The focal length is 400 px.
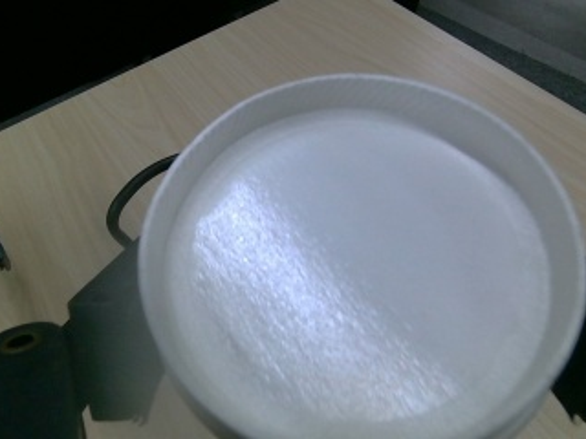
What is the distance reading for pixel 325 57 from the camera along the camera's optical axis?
1.521ft

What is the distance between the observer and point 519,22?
4.814ft

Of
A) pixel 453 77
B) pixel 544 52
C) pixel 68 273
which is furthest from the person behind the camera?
pixel 544 52

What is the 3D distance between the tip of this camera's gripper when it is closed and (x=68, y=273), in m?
0.306

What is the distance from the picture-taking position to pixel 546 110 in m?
0.394

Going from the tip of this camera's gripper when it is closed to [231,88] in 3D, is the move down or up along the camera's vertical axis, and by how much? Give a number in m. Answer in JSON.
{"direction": "up", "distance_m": 0.153}

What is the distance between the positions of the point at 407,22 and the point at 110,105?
1.205 ft

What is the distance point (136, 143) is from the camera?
1.358ft

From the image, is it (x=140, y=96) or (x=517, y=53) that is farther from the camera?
(x=517, y=53)

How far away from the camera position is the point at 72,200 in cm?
38.1

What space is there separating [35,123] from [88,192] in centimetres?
13.4

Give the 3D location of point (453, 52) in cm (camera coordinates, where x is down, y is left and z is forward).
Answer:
(-19.3, -18.5, 45.2)

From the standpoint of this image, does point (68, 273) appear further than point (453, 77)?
No

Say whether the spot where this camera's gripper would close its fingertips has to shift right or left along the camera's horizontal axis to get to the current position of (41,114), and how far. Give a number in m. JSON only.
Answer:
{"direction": "left", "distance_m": 0.290}

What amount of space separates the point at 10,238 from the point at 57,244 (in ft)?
0.158

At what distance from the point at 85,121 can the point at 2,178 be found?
0.322ft

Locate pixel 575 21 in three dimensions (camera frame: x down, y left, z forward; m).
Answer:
(-0.684, -0.973, 1.330)

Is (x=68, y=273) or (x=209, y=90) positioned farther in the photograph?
(x=209, y=90)

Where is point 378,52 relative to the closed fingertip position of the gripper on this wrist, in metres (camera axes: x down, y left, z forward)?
(-0.203, -0.088, 0.349)

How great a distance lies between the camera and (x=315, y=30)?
494mm

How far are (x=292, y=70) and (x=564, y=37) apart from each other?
142.1 cm

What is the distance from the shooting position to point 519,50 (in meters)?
1.484

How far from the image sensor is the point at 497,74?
427 mm

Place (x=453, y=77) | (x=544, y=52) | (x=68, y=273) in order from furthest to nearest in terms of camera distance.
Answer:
1. (x=544, y=52)
2. (x=453, y=77)
3. (x=68, y=273)

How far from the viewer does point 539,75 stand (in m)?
1.400

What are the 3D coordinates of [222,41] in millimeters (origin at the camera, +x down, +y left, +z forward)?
(-223, 88, 497)
